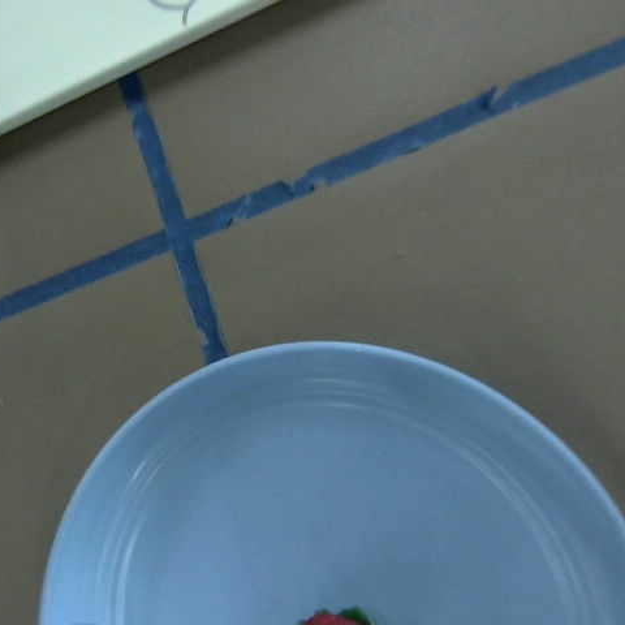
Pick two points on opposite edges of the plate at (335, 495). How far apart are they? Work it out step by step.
Real span ≈ 17.0 cm
Edges: (80, 483), (599, 483)
Span in the image = 599 - 80 = 519 px
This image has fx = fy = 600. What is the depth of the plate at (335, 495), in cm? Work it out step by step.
Distance = focal length * real span / span in the image = 600 * 17.0 / 519 = 19.7 cm
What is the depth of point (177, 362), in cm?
24.2
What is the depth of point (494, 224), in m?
0.218
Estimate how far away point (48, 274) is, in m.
0.263
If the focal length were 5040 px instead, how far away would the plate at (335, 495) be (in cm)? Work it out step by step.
Distance = focal length * real span / span in the image = 5040 * 17.0 / 519 = 165.1 cm
